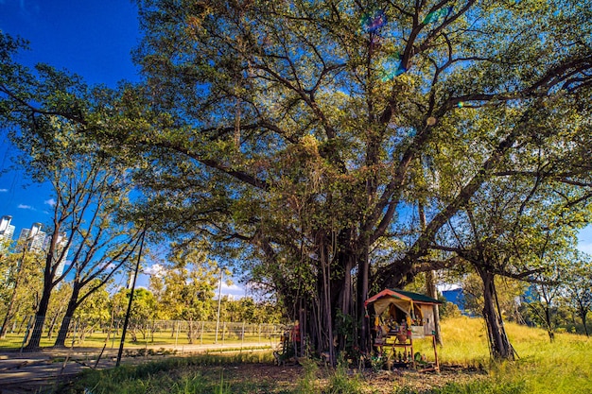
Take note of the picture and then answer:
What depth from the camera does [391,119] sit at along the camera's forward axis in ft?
30.4

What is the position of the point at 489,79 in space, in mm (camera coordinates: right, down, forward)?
(4673, -2834, 8008)

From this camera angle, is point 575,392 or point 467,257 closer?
point 575,392

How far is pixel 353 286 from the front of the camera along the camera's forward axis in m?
9.04

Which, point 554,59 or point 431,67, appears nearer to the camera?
point 554,59

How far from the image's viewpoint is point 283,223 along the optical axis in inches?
288

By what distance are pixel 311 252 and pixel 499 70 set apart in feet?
20.8

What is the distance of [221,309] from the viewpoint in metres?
31.8

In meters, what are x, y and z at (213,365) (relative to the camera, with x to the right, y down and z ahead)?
(-2.24, 4.55, 8.95)

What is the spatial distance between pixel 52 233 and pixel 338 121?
16.2 metres

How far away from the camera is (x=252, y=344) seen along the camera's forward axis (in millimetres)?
24234

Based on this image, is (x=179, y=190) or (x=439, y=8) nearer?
(x=439, y=8)

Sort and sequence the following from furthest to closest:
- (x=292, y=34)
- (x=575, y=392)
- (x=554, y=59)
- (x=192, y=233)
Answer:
(x=192, y=233) → (x=292, y=34) → (x=554, y=59) → (x=575, y=392)

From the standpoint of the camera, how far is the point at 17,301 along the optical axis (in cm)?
2606

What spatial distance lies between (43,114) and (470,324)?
1995 centimetres

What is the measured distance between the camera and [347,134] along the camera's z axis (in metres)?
9.12

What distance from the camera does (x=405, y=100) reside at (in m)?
9.17

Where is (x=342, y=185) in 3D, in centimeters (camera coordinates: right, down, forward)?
(105, -25, 743)

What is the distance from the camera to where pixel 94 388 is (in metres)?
5.02

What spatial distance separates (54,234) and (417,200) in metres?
17.6

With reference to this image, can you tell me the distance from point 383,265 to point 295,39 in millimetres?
7028

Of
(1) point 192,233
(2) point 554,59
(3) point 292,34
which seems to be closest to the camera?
(2) point 554,59

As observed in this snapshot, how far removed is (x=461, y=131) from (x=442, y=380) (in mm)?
5836
